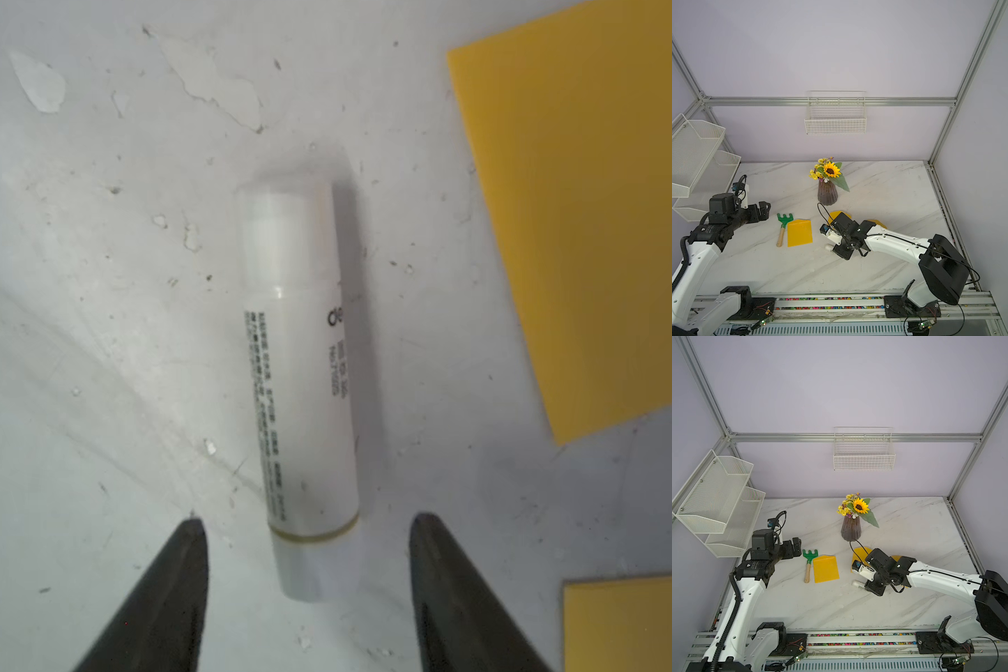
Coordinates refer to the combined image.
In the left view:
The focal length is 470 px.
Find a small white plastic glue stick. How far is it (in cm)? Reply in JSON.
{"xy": [297, 374], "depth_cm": 11.8}
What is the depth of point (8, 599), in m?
0.142
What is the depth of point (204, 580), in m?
0.093
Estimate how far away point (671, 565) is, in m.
0.142
